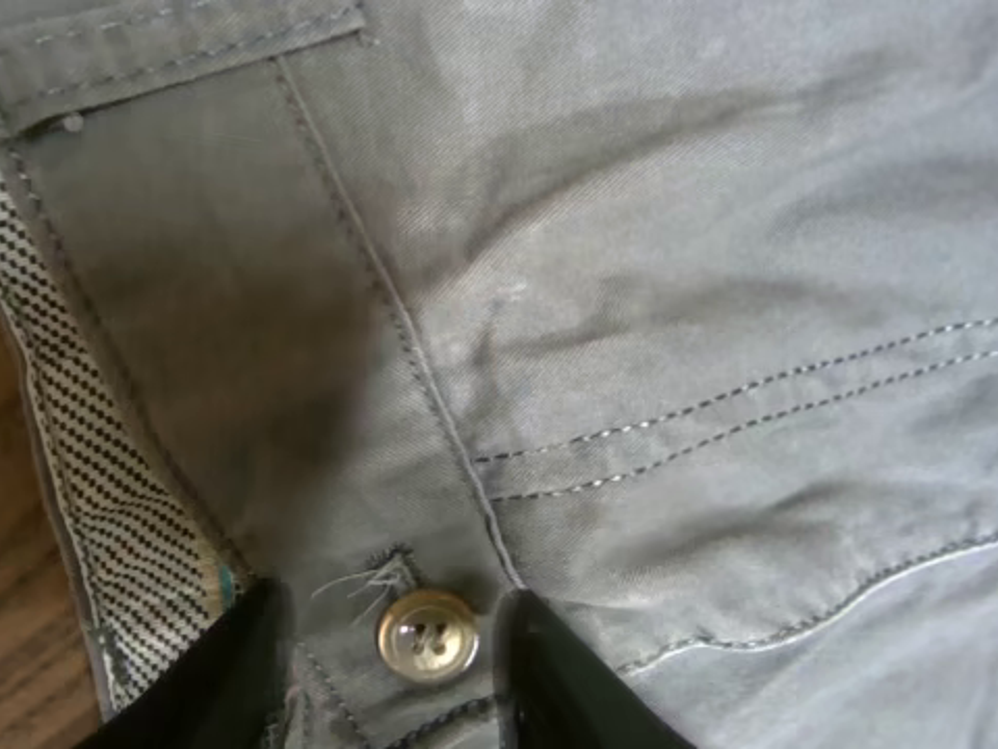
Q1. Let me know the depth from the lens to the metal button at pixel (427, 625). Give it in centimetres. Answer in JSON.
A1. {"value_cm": 11.2}

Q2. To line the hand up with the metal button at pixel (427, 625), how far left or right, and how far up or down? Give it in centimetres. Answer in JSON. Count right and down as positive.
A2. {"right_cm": 0.6, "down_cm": 1.4}

